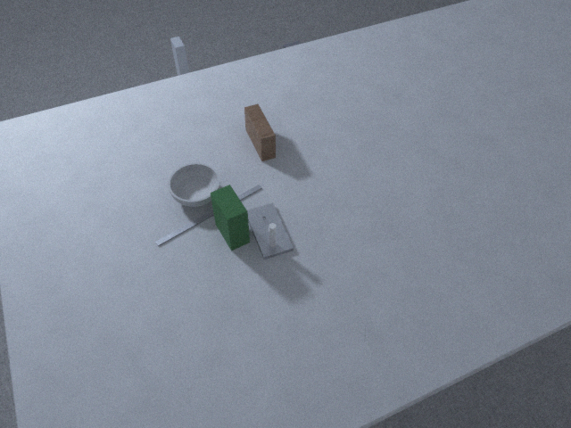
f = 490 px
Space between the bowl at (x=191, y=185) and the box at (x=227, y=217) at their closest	3.8 cm
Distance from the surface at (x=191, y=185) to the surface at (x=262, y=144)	17.5 cm
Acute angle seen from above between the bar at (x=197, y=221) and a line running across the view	37 degrees
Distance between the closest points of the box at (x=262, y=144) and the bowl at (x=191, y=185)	11.2 cm
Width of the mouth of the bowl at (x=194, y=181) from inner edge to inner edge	9.6 cm
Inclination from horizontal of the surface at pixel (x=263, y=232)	0 degrees
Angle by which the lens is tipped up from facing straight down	37 degrees
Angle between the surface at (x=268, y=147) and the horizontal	90 degrees
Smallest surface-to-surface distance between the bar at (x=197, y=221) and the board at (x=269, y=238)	3.4 cm
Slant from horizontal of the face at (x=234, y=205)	0 degrees
